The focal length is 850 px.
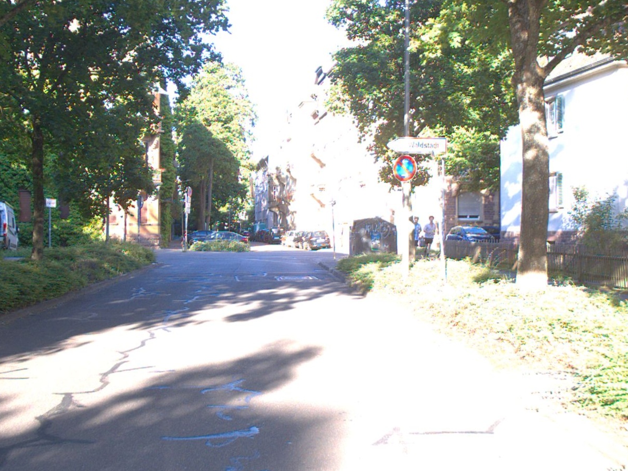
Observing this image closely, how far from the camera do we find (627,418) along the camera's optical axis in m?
6.62

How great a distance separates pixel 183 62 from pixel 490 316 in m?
16.0

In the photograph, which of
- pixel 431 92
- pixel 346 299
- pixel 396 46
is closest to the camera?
pixel 346 299

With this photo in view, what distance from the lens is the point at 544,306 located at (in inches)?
446

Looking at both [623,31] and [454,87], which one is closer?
[623,31]

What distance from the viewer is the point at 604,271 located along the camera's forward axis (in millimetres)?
19890

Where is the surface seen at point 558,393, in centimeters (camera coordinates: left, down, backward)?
(-229, 141, -803)

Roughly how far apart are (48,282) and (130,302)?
1814mm

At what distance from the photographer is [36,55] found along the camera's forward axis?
67.5 feet

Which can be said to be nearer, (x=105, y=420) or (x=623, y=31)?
(x=105, y=420)

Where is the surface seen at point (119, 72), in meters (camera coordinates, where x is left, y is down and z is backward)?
(4.96, -3.97, -21.35)

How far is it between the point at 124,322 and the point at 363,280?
10210mm

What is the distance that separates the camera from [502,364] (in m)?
9.89

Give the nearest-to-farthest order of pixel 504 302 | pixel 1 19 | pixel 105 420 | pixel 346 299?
pixel 105 420
pixel 504 302
pixel 1 19
pixel 346 299

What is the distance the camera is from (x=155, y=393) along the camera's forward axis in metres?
8.08

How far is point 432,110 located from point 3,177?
40.3m

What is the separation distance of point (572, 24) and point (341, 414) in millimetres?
8704

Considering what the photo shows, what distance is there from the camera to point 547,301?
11.5 m

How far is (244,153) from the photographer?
7927 centimetres

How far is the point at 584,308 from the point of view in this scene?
451 inches

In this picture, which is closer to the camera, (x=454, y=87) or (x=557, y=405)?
(x=557, y=405)

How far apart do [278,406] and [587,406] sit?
8.75ft

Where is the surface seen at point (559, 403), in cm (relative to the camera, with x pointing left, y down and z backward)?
(-218, 143, -764)
